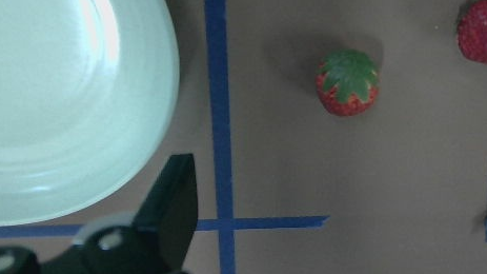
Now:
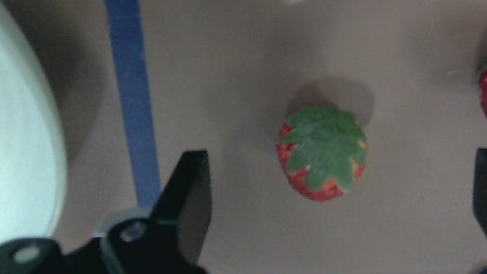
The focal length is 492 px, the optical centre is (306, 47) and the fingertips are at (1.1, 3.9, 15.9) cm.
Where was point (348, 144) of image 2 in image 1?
[364, 70]
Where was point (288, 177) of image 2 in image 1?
[323, 99]
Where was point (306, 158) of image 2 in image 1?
[335, 79]
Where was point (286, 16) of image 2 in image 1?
out of view
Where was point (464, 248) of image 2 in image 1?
[466, 188]
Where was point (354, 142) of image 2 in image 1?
[369, 70]
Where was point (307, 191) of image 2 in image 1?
[337, 104]
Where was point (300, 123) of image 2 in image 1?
[330, 58]
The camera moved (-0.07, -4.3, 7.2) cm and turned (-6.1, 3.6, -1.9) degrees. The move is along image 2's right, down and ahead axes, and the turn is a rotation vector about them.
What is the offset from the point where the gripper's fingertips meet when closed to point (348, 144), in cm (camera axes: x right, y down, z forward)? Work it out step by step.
Match in image 1: (364, 70)
Lens distortion: small
Corrected for the turn = (364, 70) rotated by (6.1, -3.6, 1.9) degrees = (333, 19)
Shift in y = 19 - 144 = -125 px
Pixels from centre = 19 - 47 = -28 px
Depth = (focal length * move down - pixels from centre * move ahead) / shift = (492 * (-4.3) - (-28) * 7.2) / (-125) = (-2115.6 - (-201.6)) / (-125) = -1914 / (-125) = 15.3 cm
Right of the camera = (x - centre x) * depth / focal length = (348 - 306) * 15.3 / 492 = 1.3 cm
Down from the camera = (y - centre y) * depth / focal length = (144 - 47) * 15.3 / 492 = 3.0 cm
From the fingertips = (right, down, depth) - fingertips = (1.3, 3.0, 15.3) - (1.1, 3.9, 15.9) = (0.2, -0.9, -0.6) cm
Between the fingers? yes
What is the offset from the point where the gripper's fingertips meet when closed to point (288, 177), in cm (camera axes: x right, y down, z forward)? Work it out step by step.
Match in image 1: (323, 99)
Lens distortion: small
Corrected for the turn = (323, 99) rotated by (6.1, -3.6, 1.9) degrees = (291, 46)
Shift in y = 46 - 177 = -131 px
Pixels from centre = 46 - 47 = -1 px
Depth = (focal length * move down - pixels from centre * move ahead) / shift = (492 * (-4.3) - (-1) * 7.2) / (-131) = (-2115.6 - (-7.2)) / (-131) = -2108.4 / (-131) = 16.1 cm
Right of the camera = (x - centre x) * depth / focal length = (288 - 306) * 16.1 / 492 = -0.6 cm
Down from the camera = (y - centre y) * depth / focal length = (177 - 47) * 16.1 / 492 = 4.3 cm
From the fingertips = (right, down, depth) - fingertips = (-0.6, 4.3, 16.1) - (1.1, 3.9, 15.9) = (-1.7, 0.4, 0.2) cm
Between the fingers? yes
